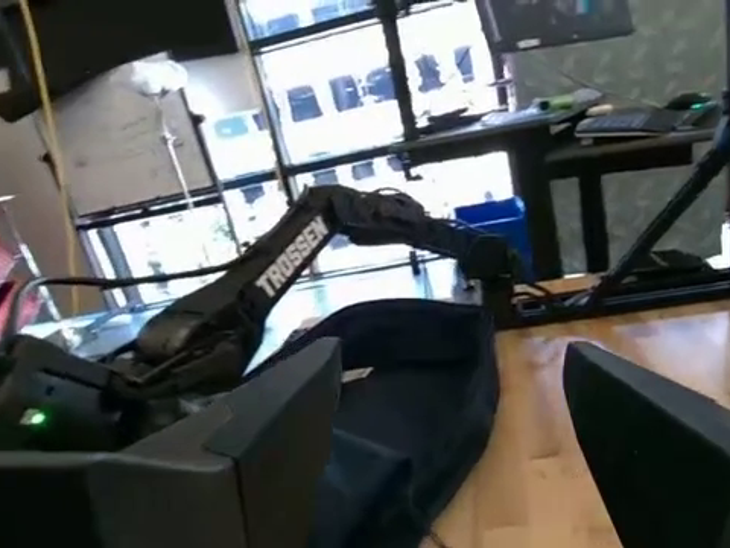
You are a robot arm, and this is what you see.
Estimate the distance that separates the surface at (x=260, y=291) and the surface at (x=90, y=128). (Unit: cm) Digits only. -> 337.1
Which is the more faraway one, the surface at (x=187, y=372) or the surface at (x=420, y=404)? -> surface at (x=420, y=404)
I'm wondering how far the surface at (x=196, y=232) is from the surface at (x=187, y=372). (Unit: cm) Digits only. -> 326.7
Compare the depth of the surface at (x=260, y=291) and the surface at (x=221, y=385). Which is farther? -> surface at (x=260, y=291)
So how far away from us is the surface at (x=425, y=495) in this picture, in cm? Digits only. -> 44.1
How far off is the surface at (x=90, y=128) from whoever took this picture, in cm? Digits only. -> 321.9
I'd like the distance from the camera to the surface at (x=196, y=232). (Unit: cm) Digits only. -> 343.0
